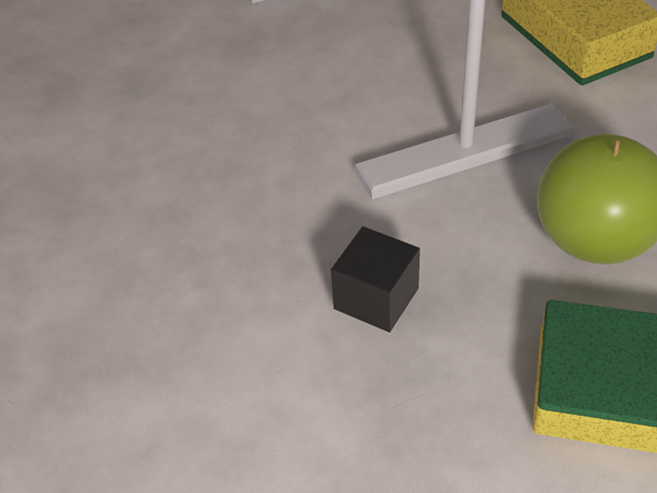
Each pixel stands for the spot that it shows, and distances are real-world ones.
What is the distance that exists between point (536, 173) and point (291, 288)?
198mm

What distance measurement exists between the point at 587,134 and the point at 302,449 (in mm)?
327

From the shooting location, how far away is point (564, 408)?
0.502m

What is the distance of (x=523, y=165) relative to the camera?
2.206ft

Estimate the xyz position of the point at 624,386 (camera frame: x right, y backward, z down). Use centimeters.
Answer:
(16.0, -50.8, 7.6)

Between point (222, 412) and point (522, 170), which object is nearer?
point (222, 412)

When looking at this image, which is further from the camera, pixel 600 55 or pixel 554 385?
pixel 600 55

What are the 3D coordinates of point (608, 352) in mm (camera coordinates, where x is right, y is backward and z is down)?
(156, -523, 59)

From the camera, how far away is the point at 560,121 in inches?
26.93

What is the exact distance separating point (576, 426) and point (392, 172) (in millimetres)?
228

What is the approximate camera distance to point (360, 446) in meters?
0.528

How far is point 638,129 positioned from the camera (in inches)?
27.23

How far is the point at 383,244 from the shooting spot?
1.886ft

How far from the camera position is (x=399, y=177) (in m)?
0.653

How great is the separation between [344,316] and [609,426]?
0.567 ft

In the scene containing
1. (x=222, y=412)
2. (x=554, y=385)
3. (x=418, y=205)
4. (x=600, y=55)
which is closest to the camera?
(x=554, y=385)

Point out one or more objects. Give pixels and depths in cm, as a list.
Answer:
- cube [375,278]: 55.7 cm

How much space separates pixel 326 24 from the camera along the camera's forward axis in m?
0.800
